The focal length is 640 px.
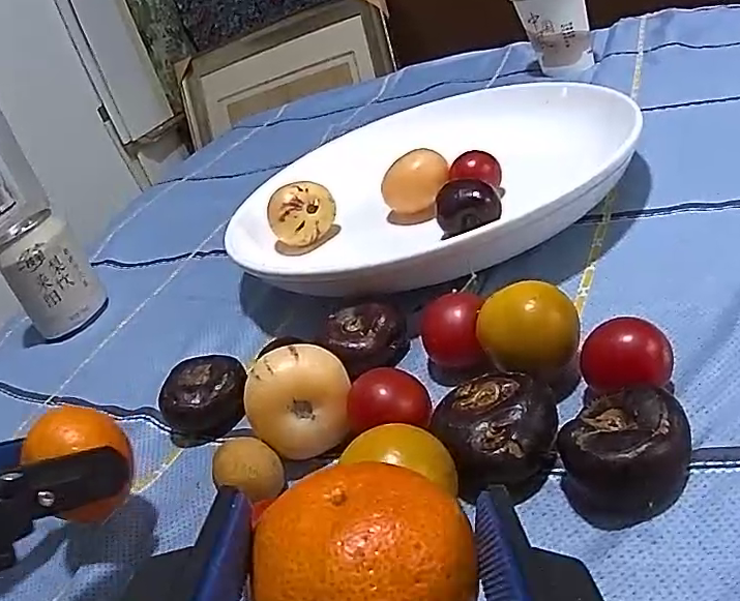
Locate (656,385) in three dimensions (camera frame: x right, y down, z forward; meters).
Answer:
(0.092, 0.026, 0.189)

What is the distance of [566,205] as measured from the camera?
0.887 feet

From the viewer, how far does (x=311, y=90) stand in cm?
153.8

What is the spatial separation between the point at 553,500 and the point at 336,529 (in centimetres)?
10.4

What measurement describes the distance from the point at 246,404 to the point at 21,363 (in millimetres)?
307

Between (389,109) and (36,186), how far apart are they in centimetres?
113.4

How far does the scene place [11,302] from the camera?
52.90 inches

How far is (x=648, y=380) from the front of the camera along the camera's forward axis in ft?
0.619

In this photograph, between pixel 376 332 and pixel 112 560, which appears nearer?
pixel 112 560

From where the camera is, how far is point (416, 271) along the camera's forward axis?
27.8 centimetres

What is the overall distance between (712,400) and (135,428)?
0.867ft

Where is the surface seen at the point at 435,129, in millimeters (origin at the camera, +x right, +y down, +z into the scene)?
(49, -129, 469)

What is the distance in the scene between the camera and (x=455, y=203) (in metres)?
0.313

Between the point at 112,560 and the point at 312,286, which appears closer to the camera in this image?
the point at 112,560

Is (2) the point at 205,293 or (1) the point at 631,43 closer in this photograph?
(2) the point at 205,293

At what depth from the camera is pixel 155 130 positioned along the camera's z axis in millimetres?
1699

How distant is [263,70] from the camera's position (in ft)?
5.170

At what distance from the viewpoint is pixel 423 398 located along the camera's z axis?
0.727 feet

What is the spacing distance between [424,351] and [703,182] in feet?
0.617

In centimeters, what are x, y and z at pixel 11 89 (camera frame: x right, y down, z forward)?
(-87.9, -53.5, 133.8)

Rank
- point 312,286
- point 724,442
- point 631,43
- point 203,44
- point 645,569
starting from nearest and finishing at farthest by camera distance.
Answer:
point 645,569 < point 724,442 < point 312,286 < point 631,43 < point 203,44

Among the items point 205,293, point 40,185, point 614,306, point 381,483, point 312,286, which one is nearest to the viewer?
point 381,483

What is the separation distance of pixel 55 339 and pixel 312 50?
1.227 m
